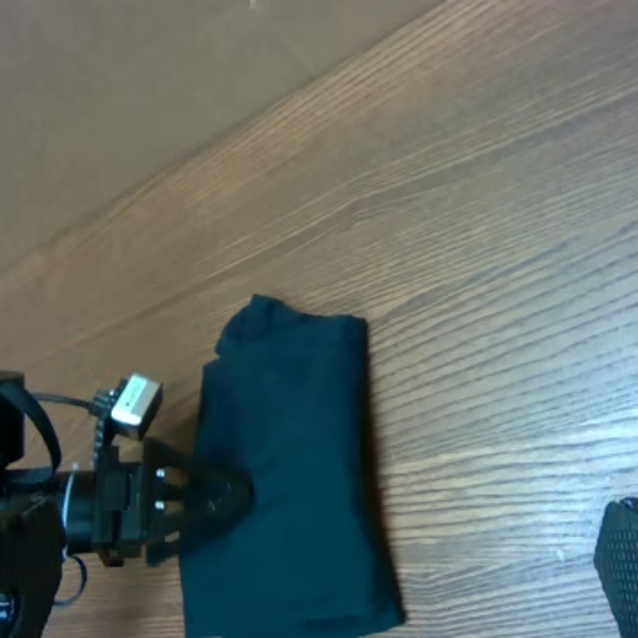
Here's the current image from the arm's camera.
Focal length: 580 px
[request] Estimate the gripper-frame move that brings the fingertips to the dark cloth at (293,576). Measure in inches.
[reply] left: 1.1, down: 10.2, forward: 8.5
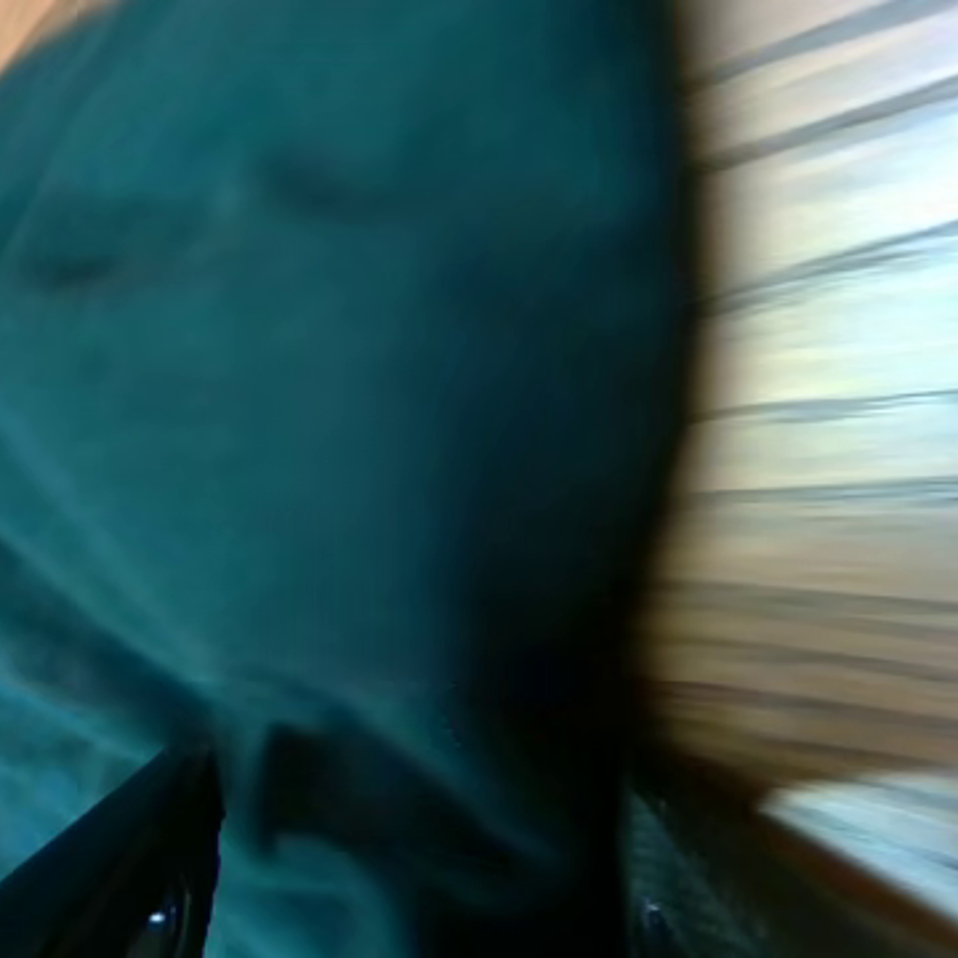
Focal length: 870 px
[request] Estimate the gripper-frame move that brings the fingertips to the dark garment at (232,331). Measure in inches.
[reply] left: 0.9, up: 1.6, forward: 1.5
